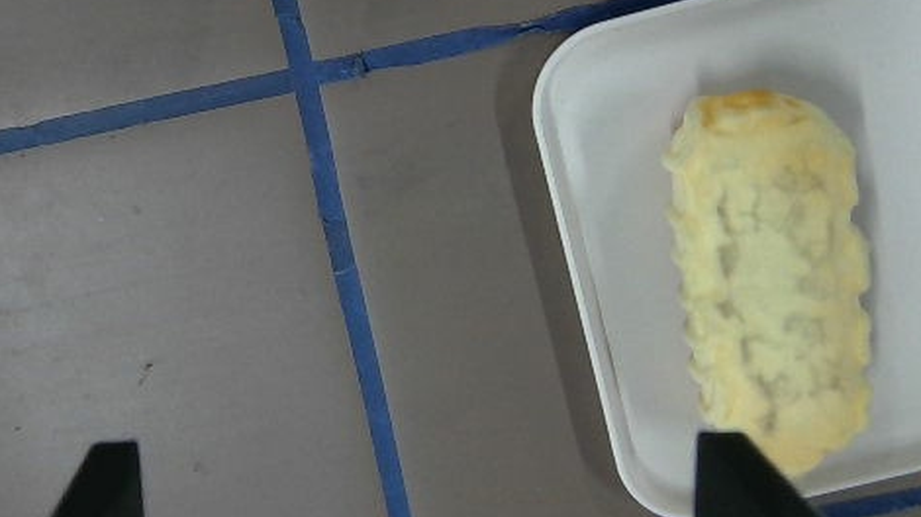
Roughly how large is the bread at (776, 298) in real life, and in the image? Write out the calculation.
Actual size ≈ 15.1 cm
Edges: (750, 91), (798, 473)
Size in the image = √((798 - 750)² + (473 - 91)²) = 385 px
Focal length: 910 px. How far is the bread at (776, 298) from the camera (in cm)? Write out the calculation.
Depth = focal length × actual size / size in the image = 910 × 15.1 / 385 = 35.7 cm
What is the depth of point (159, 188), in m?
0.38
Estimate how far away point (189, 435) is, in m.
0.40
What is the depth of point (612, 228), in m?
0.38
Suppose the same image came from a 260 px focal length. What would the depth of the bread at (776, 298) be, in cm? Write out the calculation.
Depth = focal length × actual size / size in the image = 260 × 15.1 / 385 = 10.2 cm
